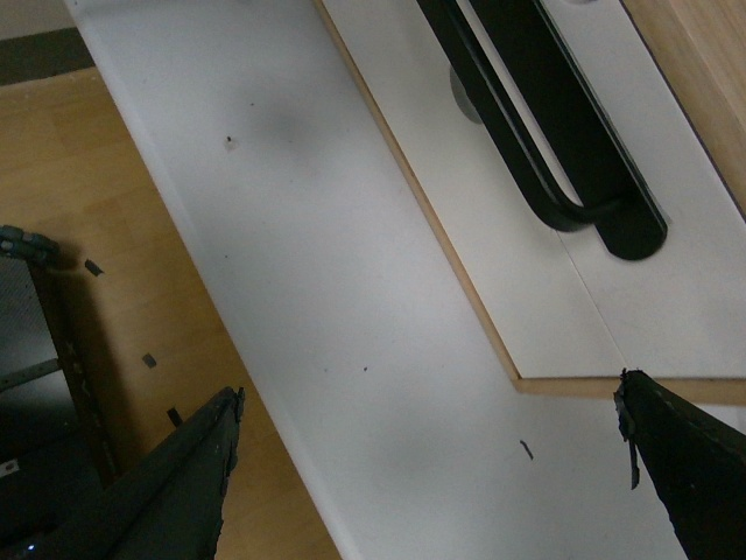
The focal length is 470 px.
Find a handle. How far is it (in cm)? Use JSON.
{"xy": [607, 181], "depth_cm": 17.5}
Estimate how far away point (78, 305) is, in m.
0.933
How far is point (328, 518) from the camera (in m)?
0.283
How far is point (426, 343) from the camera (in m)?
0.321
